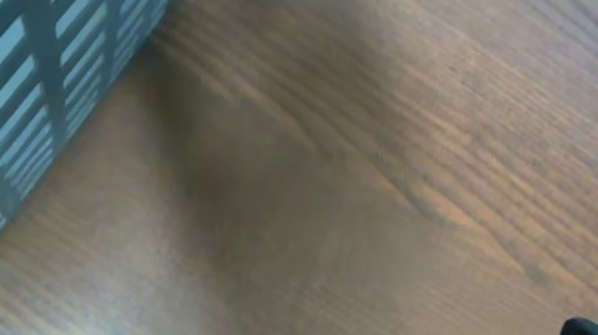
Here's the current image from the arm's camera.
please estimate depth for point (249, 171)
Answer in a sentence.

The estimated depth of point (249, 171) from the camera is 14.6 inches.

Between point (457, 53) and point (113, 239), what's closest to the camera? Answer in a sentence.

Of point (457, 53) and point (113, 239), nearest the camera position is point (113, 239).

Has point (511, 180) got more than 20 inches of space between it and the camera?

No.

